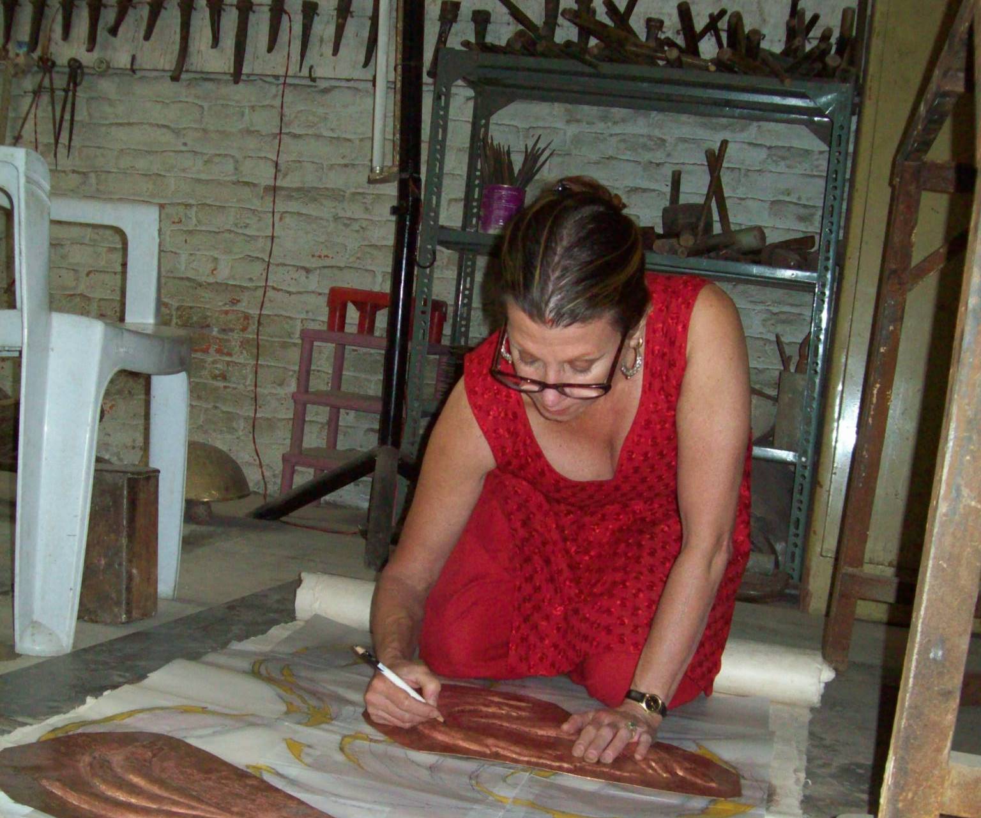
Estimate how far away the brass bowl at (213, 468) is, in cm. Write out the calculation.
Opposite edges: (185, 484), (249, 484)
Physical size ≈ 23.1 cm
Apparent size = 249 - 185 = 64 px
Focal length ≈ 990 px
Depth = focal length * physical size / apparent size = 990 * 23.1 / 64 = 357.3 cm
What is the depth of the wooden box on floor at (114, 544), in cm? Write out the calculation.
Opposite edges: (132, 465), (116, 625)
Physical size ≈ 31.6 cm
Apparent size = sqrt((132 - 116)^2 + (625 - 465)^2) = 161 px
Depth = focal length * physical size / apparent size = 990 * 31.6 / 161 = 194.3 cm
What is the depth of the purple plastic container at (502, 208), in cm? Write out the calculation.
Opposite edges: (497, 184), (497, 232)
Physical size ≈ 15.4 cm
Apparent size = 232 - 184 = 48 px
Depth = focal length * physical size / apparent size = 990 * 15.4 / 48 = 317.6 cm
